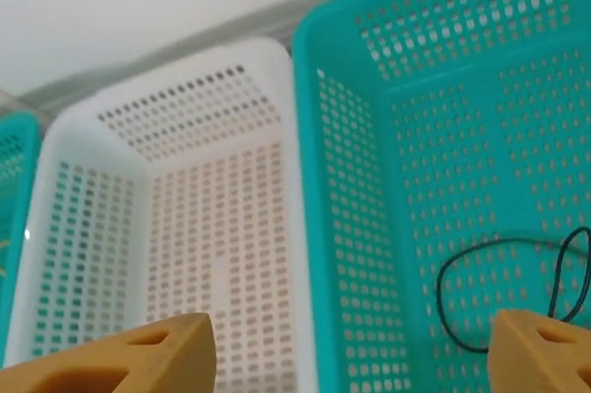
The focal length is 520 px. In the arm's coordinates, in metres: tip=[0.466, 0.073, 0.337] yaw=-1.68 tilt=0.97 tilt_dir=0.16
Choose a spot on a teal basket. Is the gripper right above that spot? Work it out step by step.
Teal basket: at (527, 83)
Going straight down, the gripper lands at: (517, 381)
Error right in the image ≈ 0.040 m
Error up in the image ≈ 0.232 m
Image right, in the arm's axes = (cos(yaw), sin(yaw)) = (cos(-1.68), sin(-1.68)) = (-0.109, -0.994)
Image up, in the arm's axes = (-sin(yaw), cos(yaw)) = (0.994, -0.109)
Move = error right × image right + error up × image up = 0.040 × (-0.109, -0.994) + 0.232 × (0.994, -0.109) = (0.226, -0.065) m
Target = tip + move = (0.466, 0.073) + (0.226, -0.065) = (0.692, 0.008) m
Length of the move = √(0.226² + (-0.065)²) = 0.235 m
Lined up (within 0.02 m)? 0.235 ≥ 0.02, so no
